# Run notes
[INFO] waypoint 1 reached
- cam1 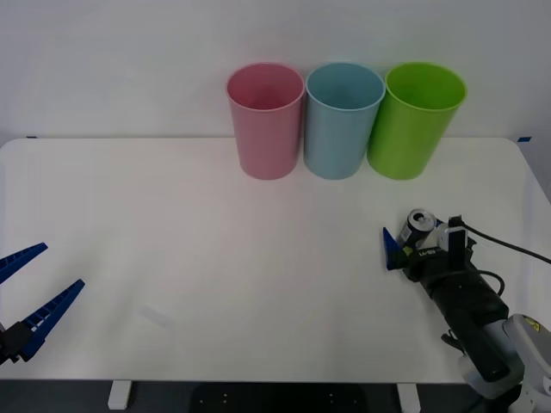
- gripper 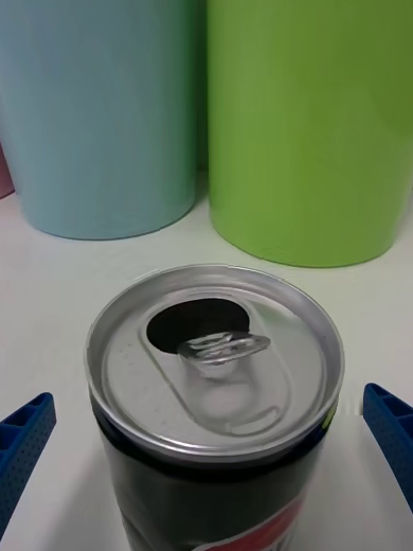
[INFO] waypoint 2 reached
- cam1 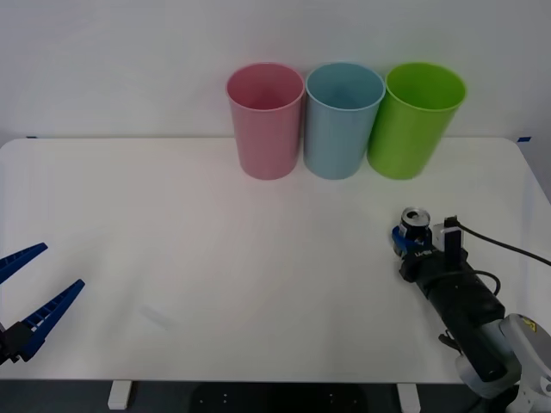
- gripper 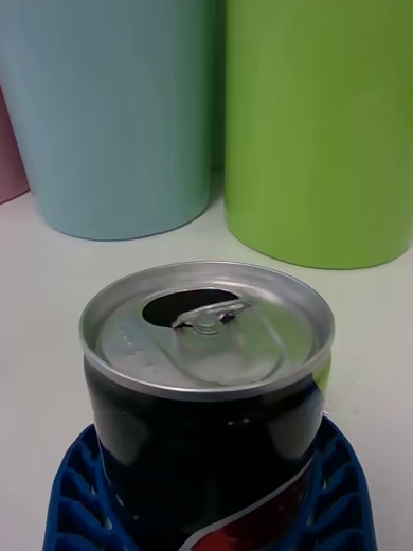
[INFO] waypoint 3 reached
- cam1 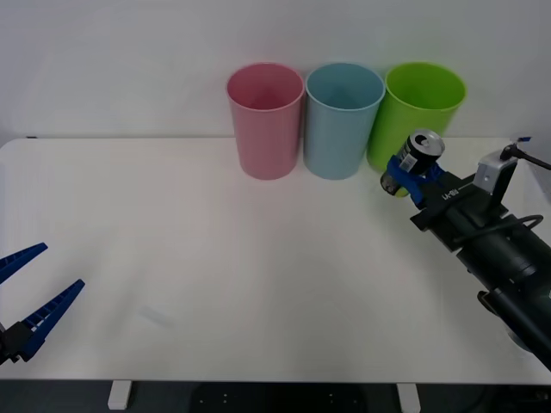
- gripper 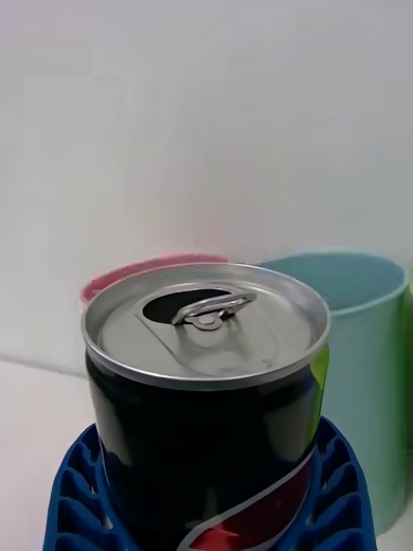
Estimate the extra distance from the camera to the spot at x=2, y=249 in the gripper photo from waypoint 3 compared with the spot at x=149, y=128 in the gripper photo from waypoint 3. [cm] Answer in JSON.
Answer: {"estimate_cm": 23.0}
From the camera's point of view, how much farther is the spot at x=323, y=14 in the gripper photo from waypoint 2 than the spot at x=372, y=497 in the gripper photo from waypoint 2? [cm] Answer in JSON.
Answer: {"estimate_cm": 4.1}
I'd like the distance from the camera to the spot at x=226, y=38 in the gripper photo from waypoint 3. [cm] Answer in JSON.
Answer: {"estimate_cm": 41.7}
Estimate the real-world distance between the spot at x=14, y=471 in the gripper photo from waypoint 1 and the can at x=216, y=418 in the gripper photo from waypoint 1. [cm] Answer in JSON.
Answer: {"estimate_cm": 6.7}
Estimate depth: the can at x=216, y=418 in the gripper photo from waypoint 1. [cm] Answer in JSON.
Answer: {"estimate_cm": 7.3}
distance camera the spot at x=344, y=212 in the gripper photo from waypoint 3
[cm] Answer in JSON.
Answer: {"estimate_cm": 41.4}
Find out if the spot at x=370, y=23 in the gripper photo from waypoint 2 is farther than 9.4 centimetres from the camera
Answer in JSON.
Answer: {"estimate": true}
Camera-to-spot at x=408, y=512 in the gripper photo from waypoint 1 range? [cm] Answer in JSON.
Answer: {"estimate_cm": 15.6}
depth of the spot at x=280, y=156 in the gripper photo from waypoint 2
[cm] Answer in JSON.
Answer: {"estimate_cm": 25.1}
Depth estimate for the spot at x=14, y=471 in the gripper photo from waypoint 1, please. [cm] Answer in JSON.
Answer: {"estimate_cm": 10.7}
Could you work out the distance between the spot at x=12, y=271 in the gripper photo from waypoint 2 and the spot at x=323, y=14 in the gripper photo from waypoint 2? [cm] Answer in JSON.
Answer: {"estimate_cm": 23.8}
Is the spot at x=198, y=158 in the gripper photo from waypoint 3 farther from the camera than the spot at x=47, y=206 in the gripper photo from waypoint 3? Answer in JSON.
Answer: {"estimate": false}
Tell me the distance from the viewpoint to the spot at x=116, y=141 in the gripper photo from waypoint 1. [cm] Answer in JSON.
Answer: {"estimate_cm": 27.1}
